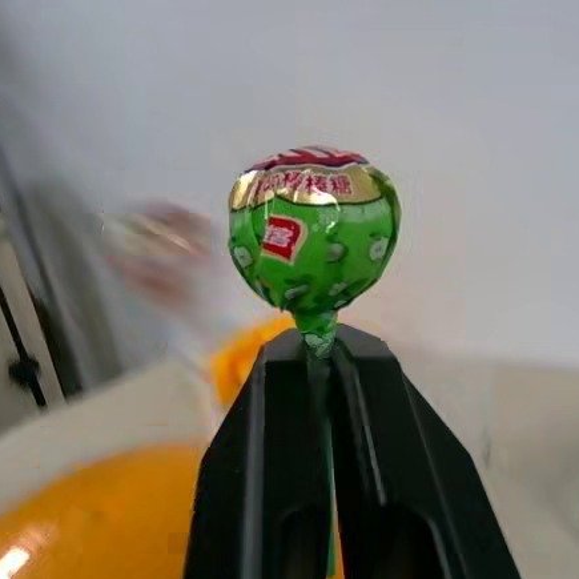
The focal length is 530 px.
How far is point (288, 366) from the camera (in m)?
0.078
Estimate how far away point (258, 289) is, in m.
0.086
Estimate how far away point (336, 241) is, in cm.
7.8
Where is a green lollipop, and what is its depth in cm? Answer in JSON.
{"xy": [313, 242], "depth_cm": 7.8}
